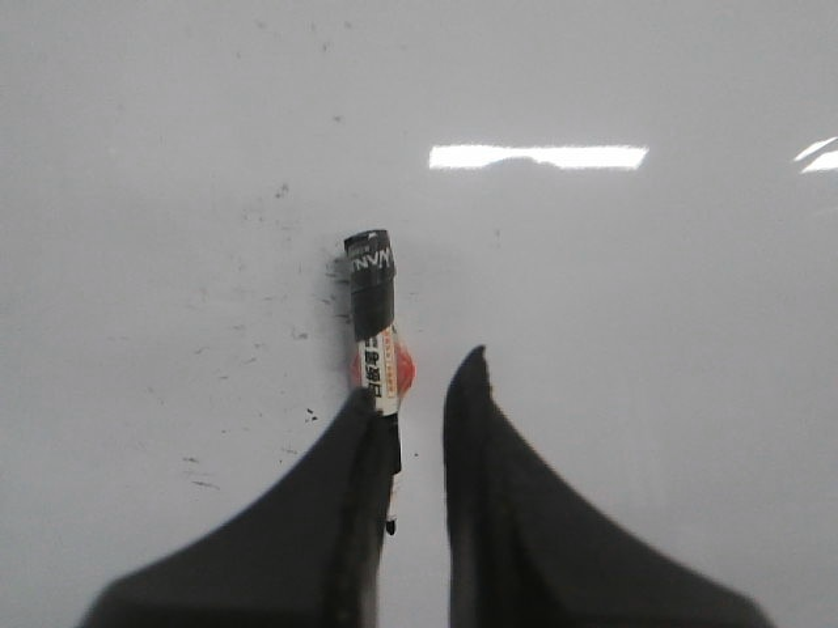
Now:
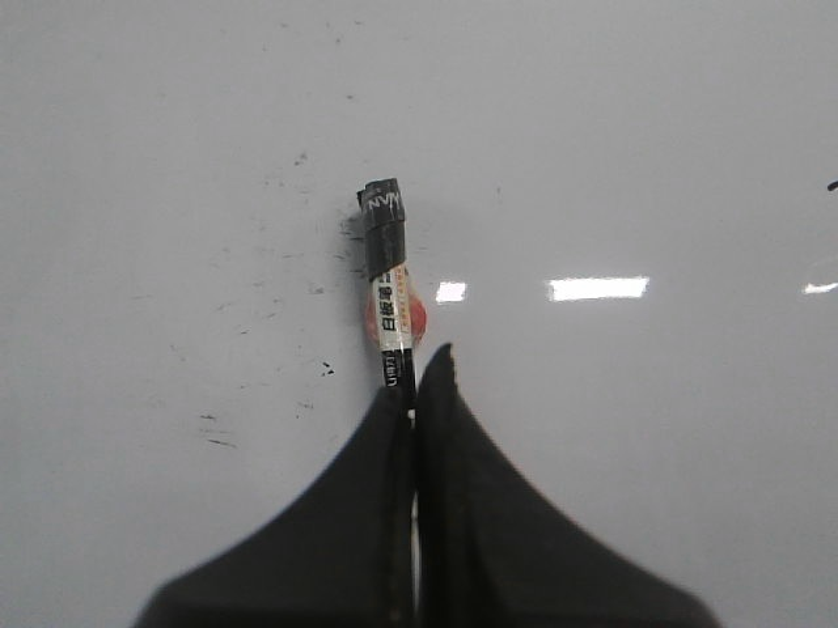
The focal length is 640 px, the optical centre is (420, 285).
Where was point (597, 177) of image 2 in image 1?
[606, 220]
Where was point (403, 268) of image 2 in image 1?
[391, 329]
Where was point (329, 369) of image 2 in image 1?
[312, 415]
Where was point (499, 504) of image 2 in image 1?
on the gripper
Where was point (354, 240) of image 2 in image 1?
[340, 282]
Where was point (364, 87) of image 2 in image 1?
[353, 108]
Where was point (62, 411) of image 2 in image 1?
[40, 450]
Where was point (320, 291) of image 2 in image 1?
[303, 336]
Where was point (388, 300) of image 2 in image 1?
[374, 365]
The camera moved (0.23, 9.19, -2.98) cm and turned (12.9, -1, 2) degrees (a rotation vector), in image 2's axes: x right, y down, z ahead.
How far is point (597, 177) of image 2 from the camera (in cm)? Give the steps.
In image 1: (606, 220)
Lens distortion: small
With the camera's turn undone = (606, 220) rotated by (-12.9, 1, -2) degrees = (619, 358)
Shift in y = 358 - 177 = 181 px
Pixels from centre = 358 - 285 = 73 px
Depth = (focal length * move down - pixels from centre * move ahead) / shift = (640 * 9.19 - 73 * (-2.98)) / 181 = (5881.6 - (-217.54)) / 181 = 6099.14 / 181 = 33.7 cm
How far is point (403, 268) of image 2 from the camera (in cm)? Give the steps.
In image 1: (391, 329)
Lens distortion: small
With the camera's turn undone = (391, 329) rotated by (-12.9, 1, -2) degrees = (405, 479)
Shift in y = 479 - 268 = 211 px
Pixels from centre = 479 - 285 = 194 px
Depth = (focal length * move down - pixels from centre * move ahead) / shift = (640 * 9.19 - 194 * (-2.98)) / 211 = (5881.6 - (-578.12)) / 211 = 6459.72 / 211 = 30.6 cm
